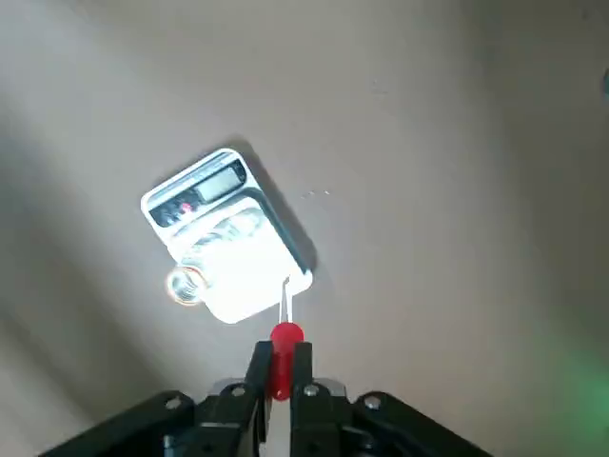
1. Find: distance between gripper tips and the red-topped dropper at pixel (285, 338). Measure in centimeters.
0.9 centimeters.
